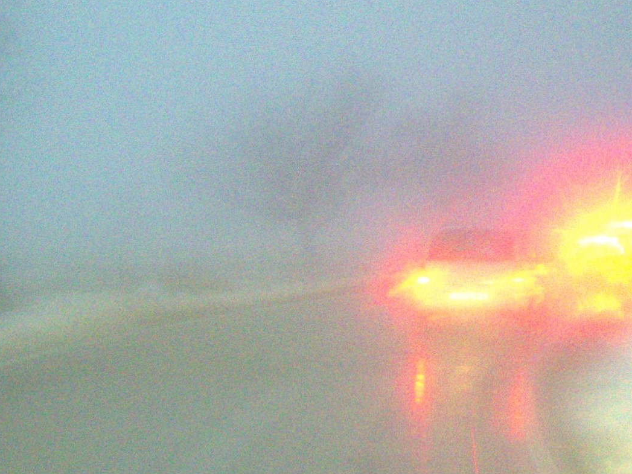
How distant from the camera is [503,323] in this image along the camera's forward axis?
1047 inches

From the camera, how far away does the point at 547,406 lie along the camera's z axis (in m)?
16.8

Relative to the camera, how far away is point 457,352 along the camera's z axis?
2672cm

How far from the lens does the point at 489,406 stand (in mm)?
26563

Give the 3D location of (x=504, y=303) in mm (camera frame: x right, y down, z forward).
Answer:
(2420, 842, 26533)

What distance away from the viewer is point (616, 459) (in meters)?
13.6

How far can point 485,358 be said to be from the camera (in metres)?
26.6

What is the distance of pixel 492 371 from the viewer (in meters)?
26.6

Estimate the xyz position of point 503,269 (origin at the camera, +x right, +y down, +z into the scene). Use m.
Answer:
(2.41, 0.42, 26.65)

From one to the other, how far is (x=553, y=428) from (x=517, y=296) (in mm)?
11393

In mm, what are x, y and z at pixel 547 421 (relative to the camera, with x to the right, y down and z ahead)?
(1767, 1399, 15831)

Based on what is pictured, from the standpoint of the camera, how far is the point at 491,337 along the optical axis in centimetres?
2653

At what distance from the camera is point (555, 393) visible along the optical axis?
18425 mm
